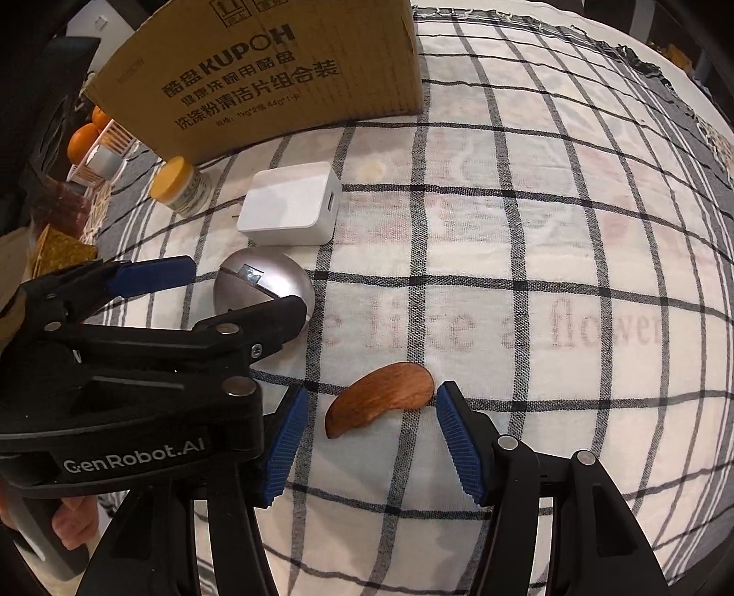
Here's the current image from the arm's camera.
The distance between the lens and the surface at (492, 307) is 12.7 cm.
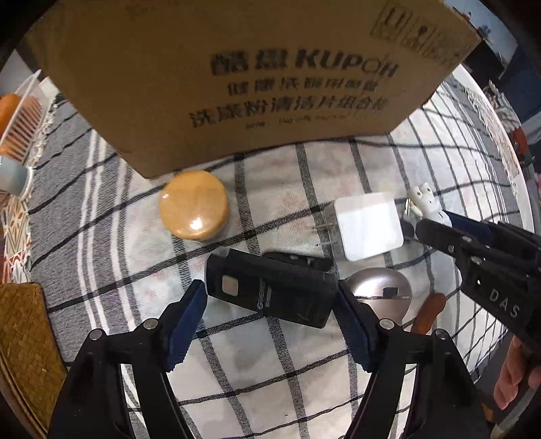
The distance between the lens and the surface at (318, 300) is 10.2 cm.
